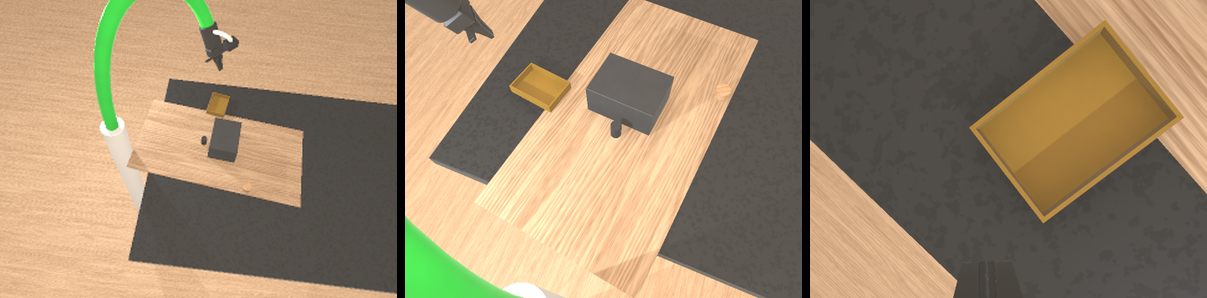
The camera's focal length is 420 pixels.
Find the distance between the tray at x=1075, y=121 and the camera.
1. 16.0 in 2. 4.4 in 3. 6.8 in 4. 10.4 in
Answer:
4
What's the camera depth reading for the surface at x=866, y=55?
1. 7.6 in 2. 15.5 in 3. 10.9 in 4. 5.4 in
Answer:
3
What's the distance from my viewpoint to the surface at x=1140, y=86?
1. 4.9 in 2. 10.3 in 3. 2.3 in
Answer:
2
Camera distance of the surface at x=965, y=259?
1. 10.8 in 2. 7.1 in 3. 16.6 in 4. 25.3 in
Answer:
1
